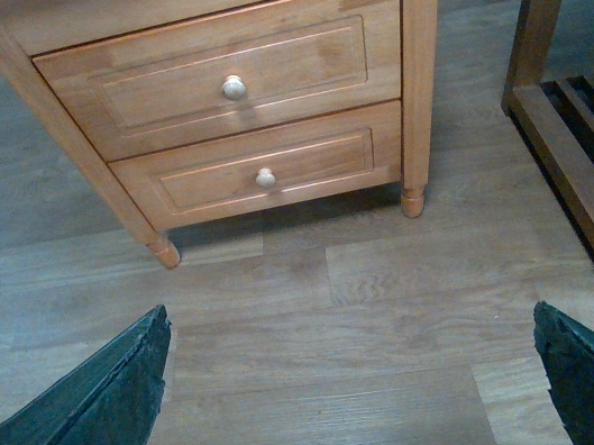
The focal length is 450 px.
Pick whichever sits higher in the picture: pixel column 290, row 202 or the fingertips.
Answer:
pixel column 290, row 202
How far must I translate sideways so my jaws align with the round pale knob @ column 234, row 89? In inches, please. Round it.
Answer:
3 left
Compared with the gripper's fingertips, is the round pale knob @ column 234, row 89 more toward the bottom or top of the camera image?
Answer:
top
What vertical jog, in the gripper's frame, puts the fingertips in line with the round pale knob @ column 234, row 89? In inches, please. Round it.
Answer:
2 down
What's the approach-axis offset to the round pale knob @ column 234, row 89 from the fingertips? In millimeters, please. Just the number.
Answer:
397
